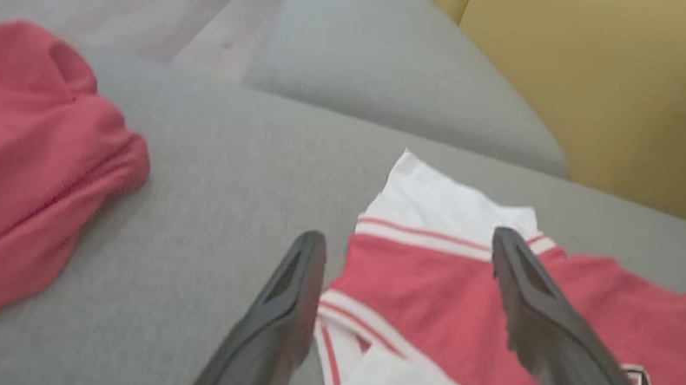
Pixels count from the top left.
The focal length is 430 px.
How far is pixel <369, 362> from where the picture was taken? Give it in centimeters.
Approximately 20.9 cm.
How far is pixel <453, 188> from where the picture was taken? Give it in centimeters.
Approximately 37.7 cm.
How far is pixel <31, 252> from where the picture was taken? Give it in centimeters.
Approximately 20.2 cm.
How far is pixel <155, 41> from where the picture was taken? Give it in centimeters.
Approximately 141.4 cm.
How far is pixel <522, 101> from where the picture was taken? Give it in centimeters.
Approximately 85.3 cm.
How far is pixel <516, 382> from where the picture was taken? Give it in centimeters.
Approximately 21.9 cm.
